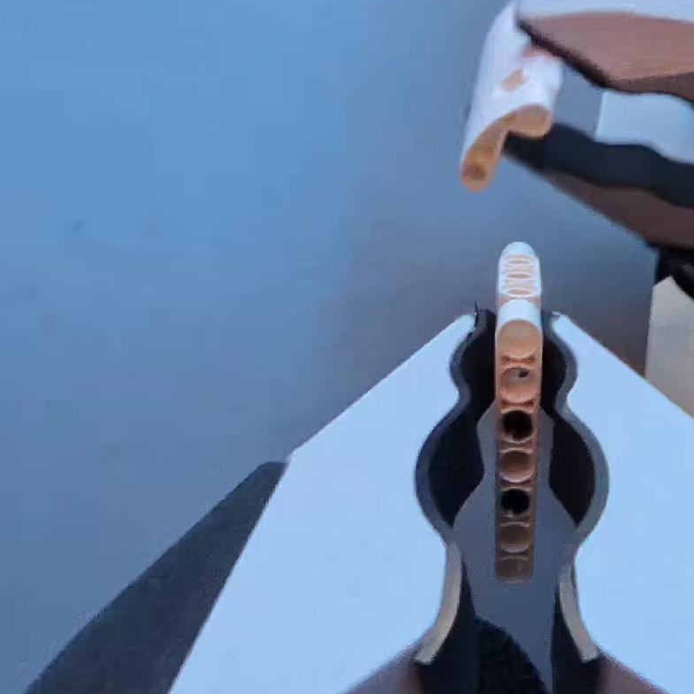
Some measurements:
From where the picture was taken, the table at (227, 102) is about 20 cm away.
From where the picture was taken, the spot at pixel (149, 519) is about 15 cm away.
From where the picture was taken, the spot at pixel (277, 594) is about 8 cm away.
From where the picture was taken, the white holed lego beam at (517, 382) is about 11 cm away.
